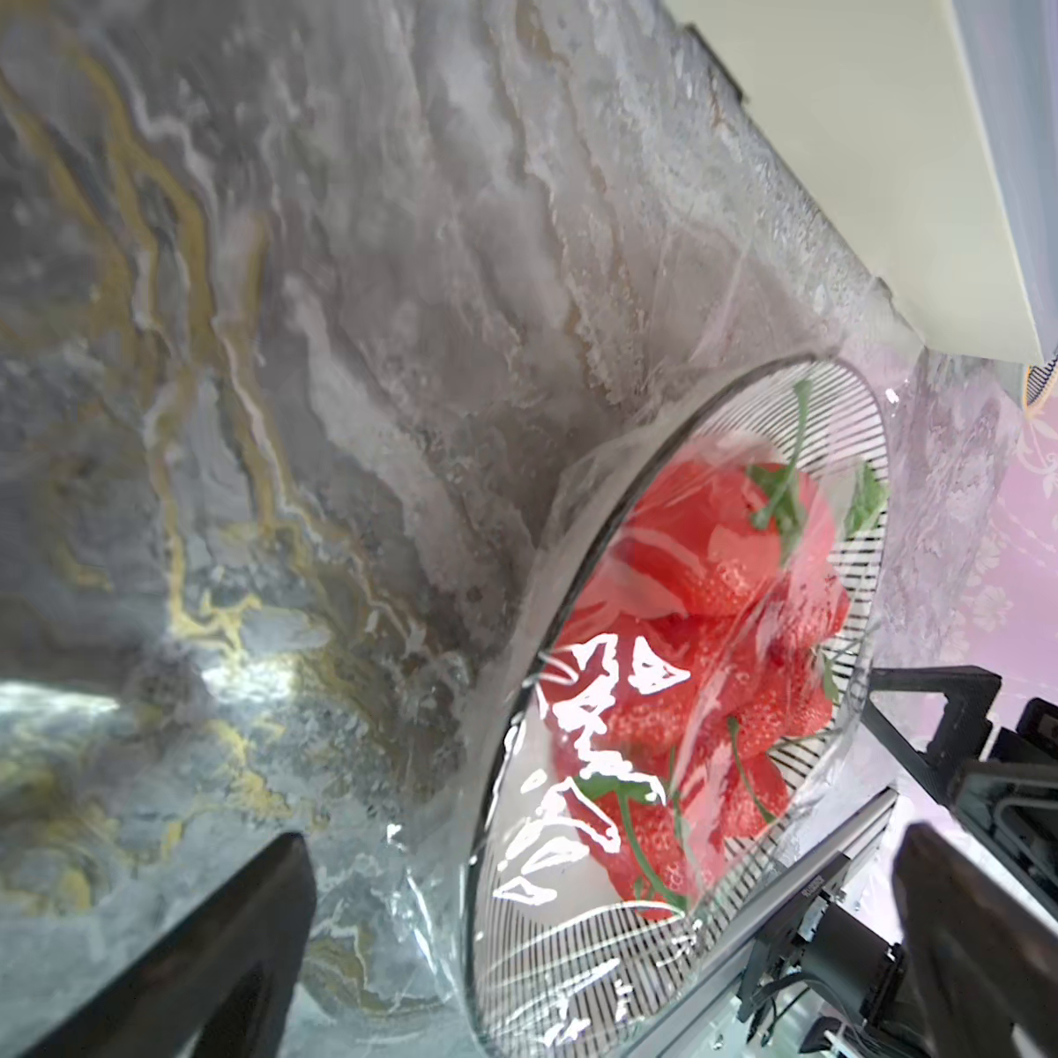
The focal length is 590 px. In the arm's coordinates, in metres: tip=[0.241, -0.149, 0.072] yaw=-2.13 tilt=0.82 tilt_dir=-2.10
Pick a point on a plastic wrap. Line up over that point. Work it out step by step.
Plastic wrap: pixel (722, 604)
Going straight down, the gripper lands at: (406, 674)
Offset right in the image ≈ 0.064 m
Offset up in the image ≈ 0.005 m
Image right, in the arm's axes = (cos(yaw), sin(yaw)) = (cos(-2.13), sin(-2.13)) = (-0.531, -0.848)
Image up, in the arm's axes = (-sin(yaw), cos(yaw)) = (0.848, -0.531)
Move = offset right · image right + offset up · image up = 0.064 · (-0.531, -0.848) + 0.005 · (0.848, -0.531) = (-0.030, -0.057) m
Target = tip + move = (0.241, -0.149) + (-0.030, -0.057) = (0.211, -0.206) m
Distance to move = √((-0.030)² + (-0.057)²) = 0.064 m
Lined up before the move (within 0.02 m)? 0.064 ≥ 0.02, so no
